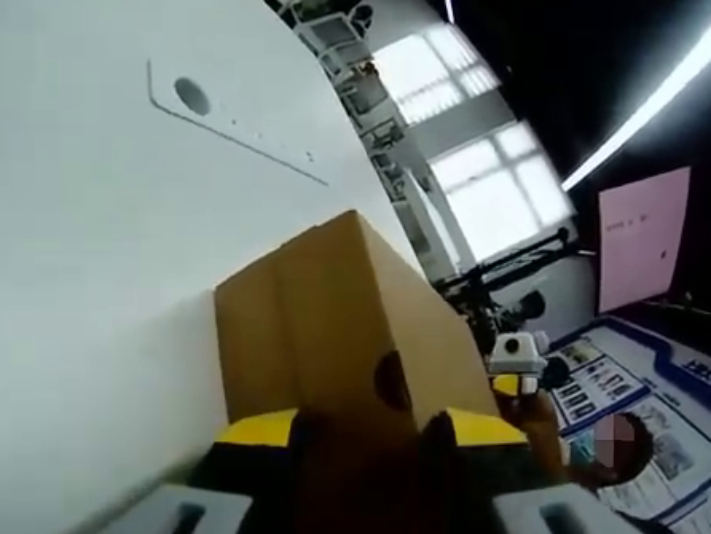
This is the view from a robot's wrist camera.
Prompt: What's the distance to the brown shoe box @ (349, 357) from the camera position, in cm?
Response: about 11.7 centimetres

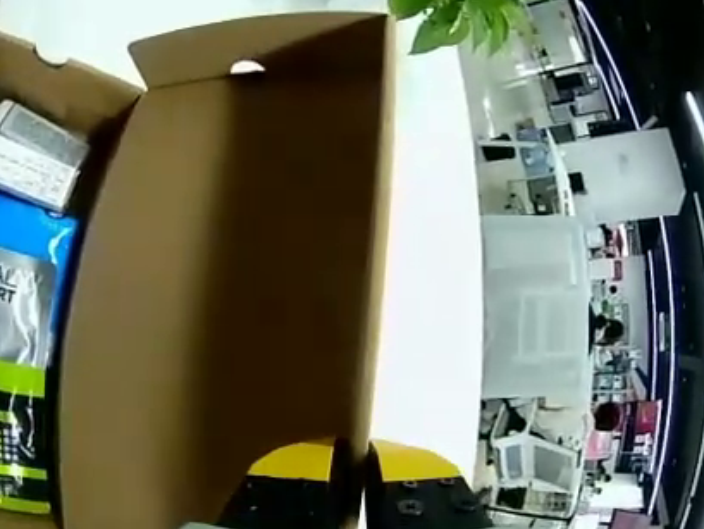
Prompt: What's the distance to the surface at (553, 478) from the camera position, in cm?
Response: about 179.1 centimetres

